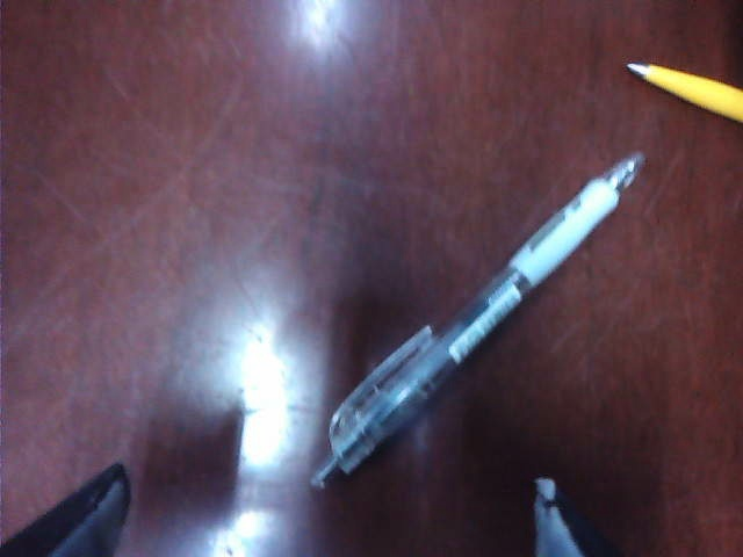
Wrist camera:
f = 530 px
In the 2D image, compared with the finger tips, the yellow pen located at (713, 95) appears higher.
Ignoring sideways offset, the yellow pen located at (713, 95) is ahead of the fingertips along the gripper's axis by 12.3 centimeters.
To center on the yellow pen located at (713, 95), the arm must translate right.
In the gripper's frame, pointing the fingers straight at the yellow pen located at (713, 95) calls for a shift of 12.0 centimeters to the right and 4.7 centimeters up.
